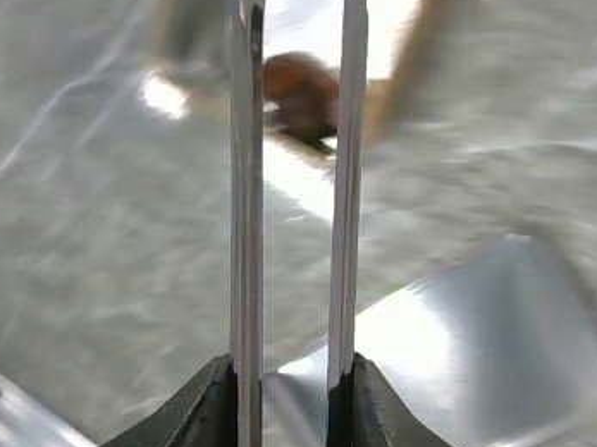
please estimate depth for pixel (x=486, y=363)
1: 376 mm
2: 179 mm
1
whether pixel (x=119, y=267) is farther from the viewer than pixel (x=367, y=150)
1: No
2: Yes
2
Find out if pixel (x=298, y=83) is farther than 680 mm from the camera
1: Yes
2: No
2
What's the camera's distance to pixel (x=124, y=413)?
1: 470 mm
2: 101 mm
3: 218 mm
1
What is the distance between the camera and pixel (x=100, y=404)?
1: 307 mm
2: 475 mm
2
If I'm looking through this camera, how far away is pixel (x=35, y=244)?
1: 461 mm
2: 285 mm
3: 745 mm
1
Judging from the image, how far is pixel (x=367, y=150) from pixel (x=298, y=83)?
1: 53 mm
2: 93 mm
1
